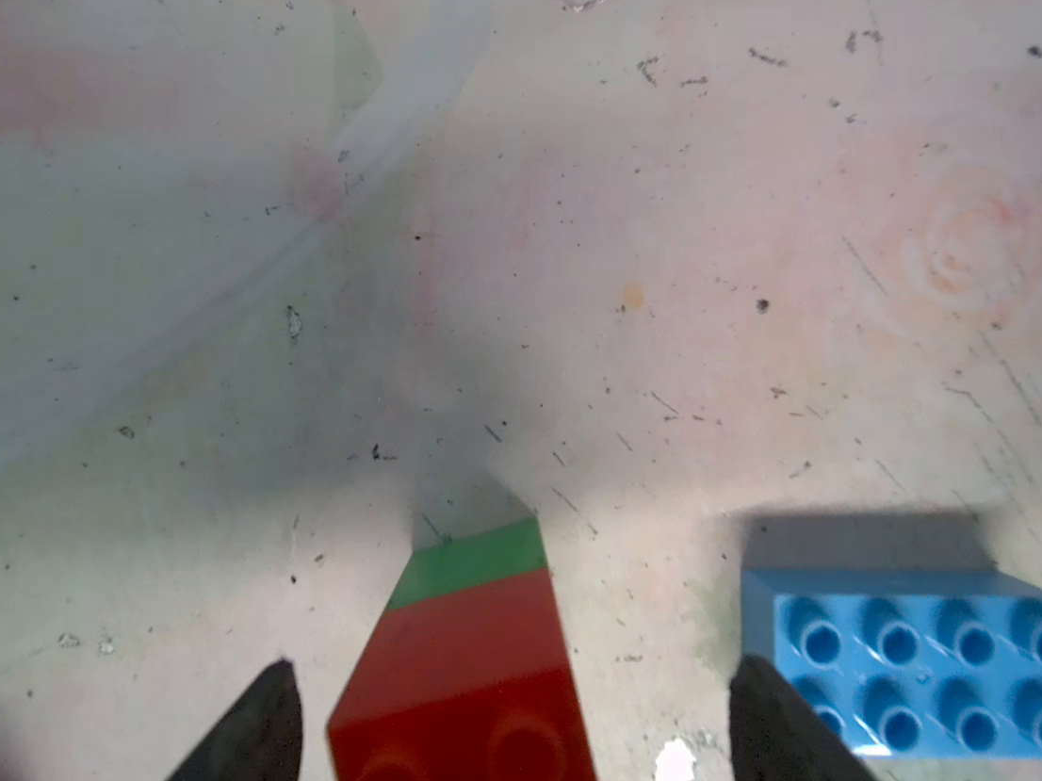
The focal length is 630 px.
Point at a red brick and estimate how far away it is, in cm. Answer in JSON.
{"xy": [463, 743], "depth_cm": 7.7}
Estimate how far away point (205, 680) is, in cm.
15.1
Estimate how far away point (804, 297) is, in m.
0.16
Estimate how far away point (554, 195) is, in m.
0.16
